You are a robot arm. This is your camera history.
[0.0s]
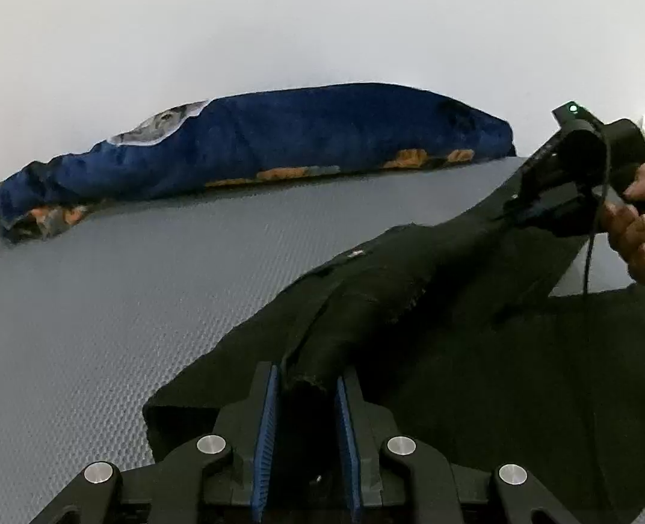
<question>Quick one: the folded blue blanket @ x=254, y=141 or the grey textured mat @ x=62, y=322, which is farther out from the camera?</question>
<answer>The folded blue blanket</answer>
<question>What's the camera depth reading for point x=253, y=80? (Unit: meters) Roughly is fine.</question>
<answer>0.46 meters</answer>
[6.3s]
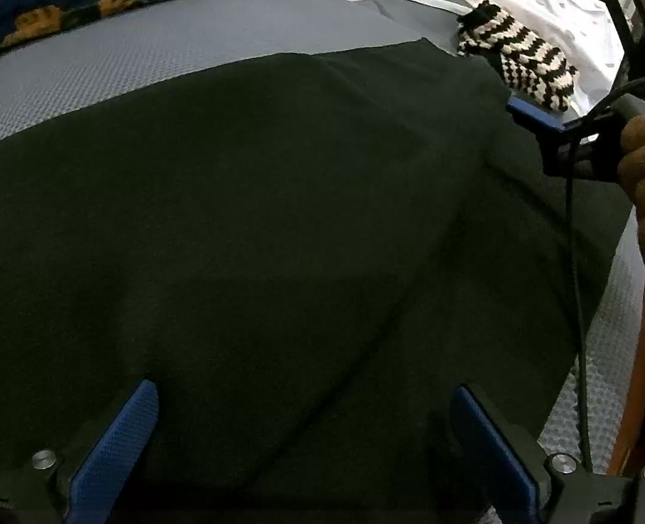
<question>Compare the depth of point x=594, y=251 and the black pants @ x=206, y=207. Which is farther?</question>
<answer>Point x=594, y=251</answer>
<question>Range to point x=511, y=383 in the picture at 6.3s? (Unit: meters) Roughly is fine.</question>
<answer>0.14 meters</answer>
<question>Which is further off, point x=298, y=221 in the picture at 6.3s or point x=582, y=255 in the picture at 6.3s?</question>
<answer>Point x=582, y=255 in the picture at 6.3s</answer>
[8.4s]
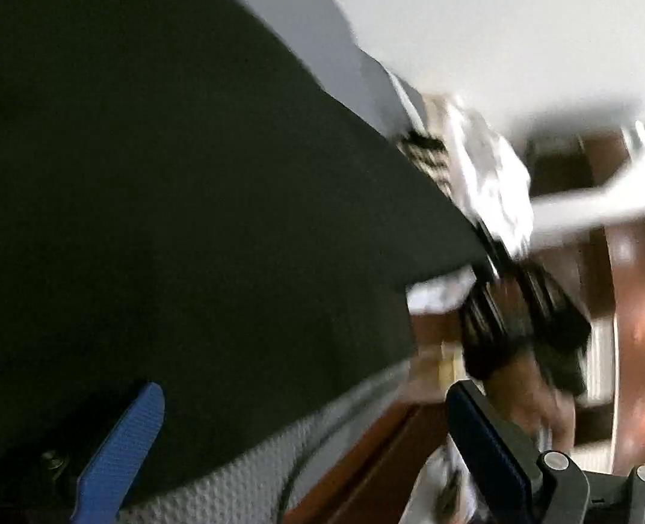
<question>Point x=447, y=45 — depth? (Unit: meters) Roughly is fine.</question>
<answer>0.70 meters</answer>
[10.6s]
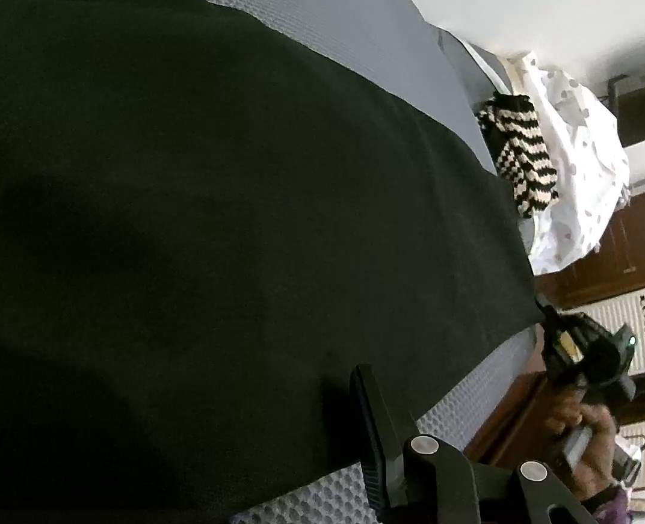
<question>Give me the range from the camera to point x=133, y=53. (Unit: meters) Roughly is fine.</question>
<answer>0.11 meters</answer>
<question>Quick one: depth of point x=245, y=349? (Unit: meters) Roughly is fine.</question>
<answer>0.11 meters</answer>
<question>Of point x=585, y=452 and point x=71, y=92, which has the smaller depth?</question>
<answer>Point x=71, y=92</answer>
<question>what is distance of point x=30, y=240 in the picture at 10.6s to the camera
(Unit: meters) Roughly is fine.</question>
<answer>0.07 meters</answer>
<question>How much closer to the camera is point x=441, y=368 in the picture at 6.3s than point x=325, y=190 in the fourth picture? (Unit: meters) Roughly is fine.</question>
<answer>0.02 meters</answer>
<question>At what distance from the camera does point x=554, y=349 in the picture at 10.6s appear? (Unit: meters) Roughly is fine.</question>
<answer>0.40 meters</answer>
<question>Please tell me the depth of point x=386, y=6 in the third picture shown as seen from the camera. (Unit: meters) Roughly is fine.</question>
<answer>0.58 meters</answer>
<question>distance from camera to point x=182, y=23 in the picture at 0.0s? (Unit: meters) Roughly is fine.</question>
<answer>0.38 meters</answer>
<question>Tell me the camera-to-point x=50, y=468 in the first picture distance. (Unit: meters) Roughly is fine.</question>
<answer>0.18 meters</answer>
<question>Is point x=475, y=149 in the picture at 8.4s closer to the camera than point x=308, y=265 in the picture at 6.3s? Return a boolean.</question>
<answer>False</answer>
